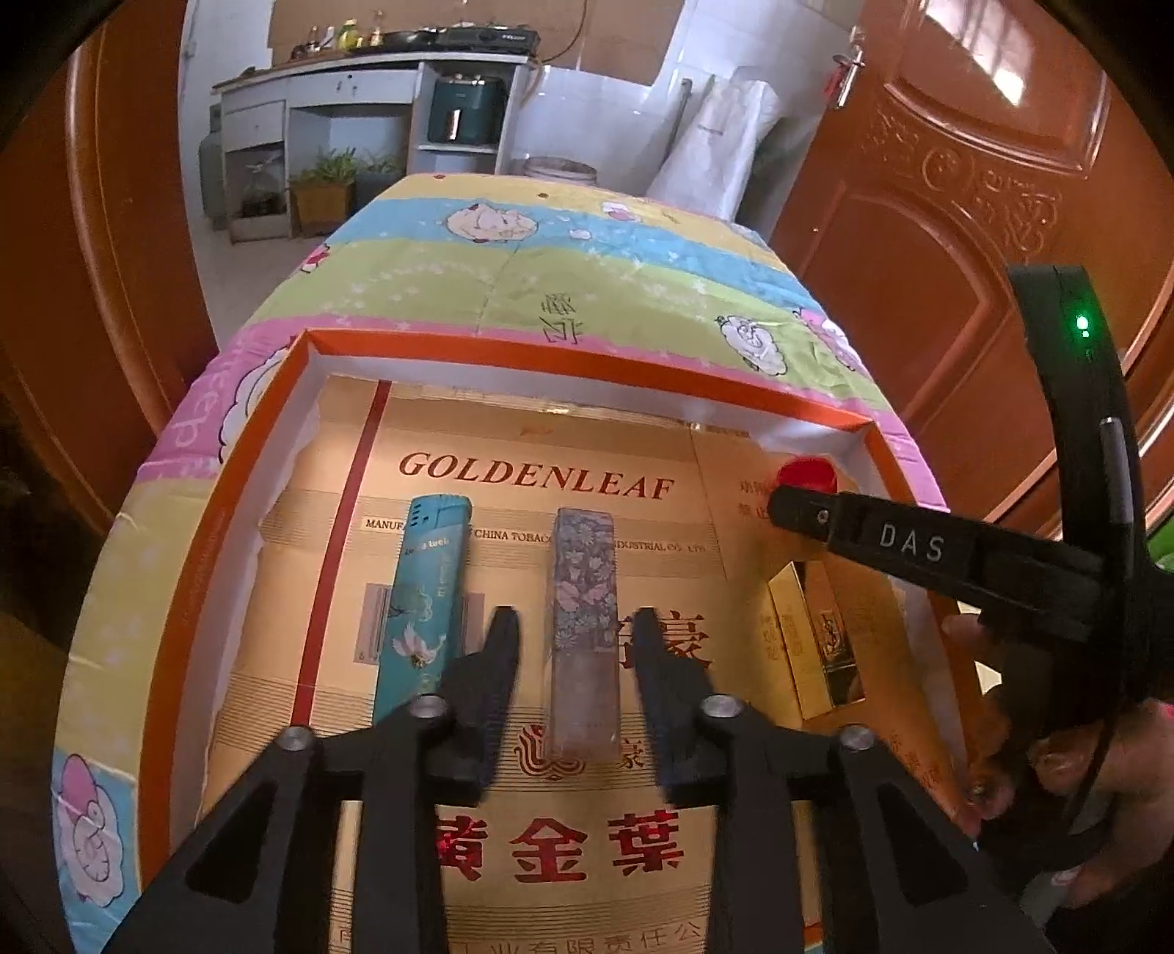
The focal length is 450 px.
If this photo were rotated a quarter turn anticlockwise, which part would the gold YSL box at (815, 639) end up in, bottom or top? top
Panning which way, right or left, would carry the gold YSL box at (815, 639) out of view before it ever reaches the centre? left
